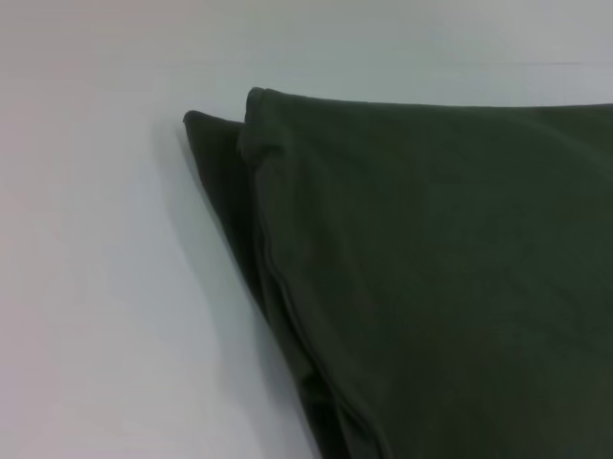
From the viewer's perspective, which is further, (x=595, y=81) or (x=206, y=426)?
(x=595, y=81)

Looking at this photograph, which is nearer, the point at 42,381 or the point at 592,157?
the point at 42,381

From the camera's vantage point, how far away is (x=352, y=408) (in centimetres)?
22.4

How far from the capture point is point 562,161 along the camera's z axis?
0.38 meters

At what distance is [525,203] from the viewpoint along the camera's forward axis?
344 millimetres

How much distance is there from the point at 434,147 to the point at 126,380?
23.0 cm

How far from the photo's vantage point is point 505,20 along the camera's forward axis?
52.7 centimetres

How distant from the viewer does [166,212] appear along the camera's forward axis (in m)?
0.27

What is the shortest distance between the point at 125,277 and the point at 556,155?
11.40 inches

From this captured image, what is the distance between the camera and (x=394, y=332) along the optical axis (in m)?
0.25

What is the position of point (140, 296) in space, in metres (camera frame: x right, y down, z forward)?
(-0.064, 0.026, 0.234)

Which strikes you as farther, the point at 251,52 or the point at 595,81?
the point at 595,81

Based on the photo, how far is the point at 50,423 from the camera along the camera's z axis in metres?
0.19

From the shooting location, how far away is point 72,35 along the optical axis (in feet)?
1.11

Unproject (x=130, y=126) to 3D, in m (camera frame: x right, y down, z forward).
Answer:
(-0.087, -0.055, 0.301)

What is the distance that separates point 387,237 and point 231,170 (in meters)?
0.09

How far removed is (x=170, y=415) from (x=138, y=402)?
12mm
